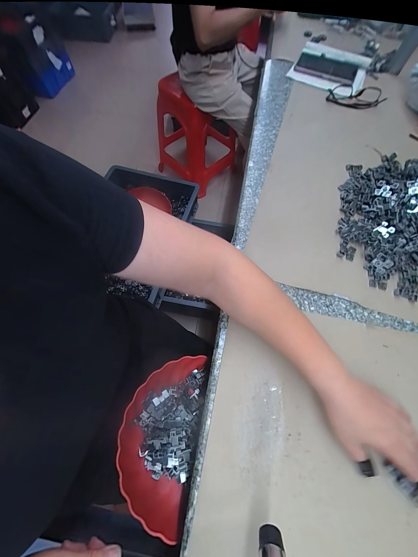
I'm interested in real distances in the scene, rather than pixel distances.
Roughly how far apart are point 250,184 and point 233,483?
1.618 ft

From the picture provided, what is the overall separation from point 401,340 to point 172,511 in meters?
0.445

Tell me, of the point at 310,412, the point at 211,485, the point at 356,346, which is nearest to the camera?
the point at 211,485

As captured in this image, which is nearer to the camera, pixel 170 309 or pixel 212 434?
pixel 212 434

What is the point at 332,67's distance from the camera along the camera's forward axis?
2.213 ft

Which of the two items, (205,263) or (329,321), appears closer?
(205,263)

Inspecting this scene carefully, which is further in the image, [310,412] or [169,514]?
[169,514]

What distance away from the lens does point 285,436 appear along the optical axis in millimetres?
286

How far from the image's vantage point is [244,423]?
0.293m

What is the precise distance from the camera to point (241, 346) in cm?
33.2

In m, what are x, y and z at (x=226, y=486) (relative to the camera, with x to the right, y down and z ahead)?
(0.022, 0.256, 0.268)

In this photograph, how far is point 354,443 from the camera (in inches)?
10.09

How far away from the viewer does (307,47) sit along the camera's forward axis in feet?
1.999

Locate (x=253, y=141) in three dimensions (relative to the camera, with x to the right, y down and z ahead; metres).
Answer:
(0.105, -0.320, 0.509)

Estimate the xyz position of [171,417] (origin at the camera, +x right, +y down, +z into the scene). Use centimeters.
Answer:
(-6.7, 24.5, 38.3)

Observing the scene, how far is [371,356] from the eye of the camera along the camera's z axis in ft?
1.079

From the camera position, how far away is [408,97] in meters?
0.556

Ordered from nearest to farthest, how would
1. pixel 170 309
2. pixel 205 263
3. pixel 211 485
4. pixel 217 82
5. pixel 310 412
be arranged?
pixel 205 263
pixel 211 485
pixel 310 412
pixel 170 309
pixel 217 82

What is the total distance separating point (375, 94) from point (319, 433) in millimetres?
769

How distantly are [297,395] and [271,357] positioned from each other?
2.35 inches

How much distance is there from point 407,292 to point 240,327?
0.292 meters

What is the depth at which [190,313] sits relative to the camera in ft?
2.949

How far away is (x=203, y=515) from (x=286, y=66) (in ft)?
3.343
